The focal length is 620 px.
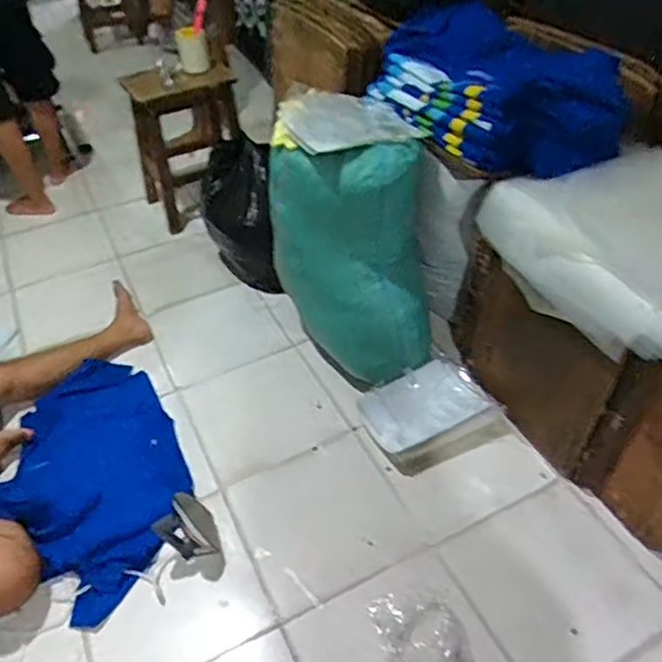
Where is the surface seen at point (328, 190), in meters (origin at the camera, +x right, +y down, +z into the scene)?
(-0.006, -0.373, 1.638)

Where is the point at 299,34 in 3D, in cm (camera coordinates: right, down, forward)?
(-10.6, -98.6, 205.5)

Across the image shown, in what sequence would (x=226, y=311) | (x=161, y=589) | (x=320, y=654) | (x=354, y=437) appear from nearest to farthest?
(x=320, y=654) < (x=161, y=589) < (x=354, y=437) < (x=226, y=311)

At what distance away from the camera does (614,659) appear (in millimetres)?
1310

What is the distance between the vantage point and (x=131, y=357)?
204.5 centimetres

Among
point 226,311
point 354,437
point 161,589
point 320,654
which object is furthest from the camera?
point 226,311

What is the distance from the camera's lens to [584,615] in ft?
4.527

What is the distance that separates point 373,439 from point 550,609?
1.973ft

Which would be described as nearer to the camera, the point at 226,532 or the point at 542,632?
the point at 542,632

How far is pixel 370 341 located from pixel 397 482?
0.412m

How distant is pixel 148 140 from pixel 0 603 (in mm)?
1790

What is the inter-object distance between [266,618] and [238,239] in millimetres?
1278

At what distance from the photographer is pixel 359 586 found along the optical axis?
4.591 feet

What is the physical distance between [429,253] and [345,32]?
74.3cm

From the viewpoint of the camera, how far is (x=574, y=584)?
4.682ft

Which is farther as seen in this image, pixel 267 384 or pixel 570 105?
pixel 267 384

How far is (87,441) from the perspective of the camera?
176.3 centimetres

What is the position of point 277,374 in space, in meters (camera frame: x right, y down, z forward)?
(-0.164, 0.132, 1.898)

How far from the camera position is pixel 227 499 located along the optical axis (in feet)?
5.318

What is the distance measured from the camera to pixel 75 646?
138.4 centimetres

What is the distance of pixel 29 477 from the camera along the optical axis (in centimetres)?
165.5

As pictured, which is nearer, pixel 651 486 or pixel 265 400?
pixel 651 486

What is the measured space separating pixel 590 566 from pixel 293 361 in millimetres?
983
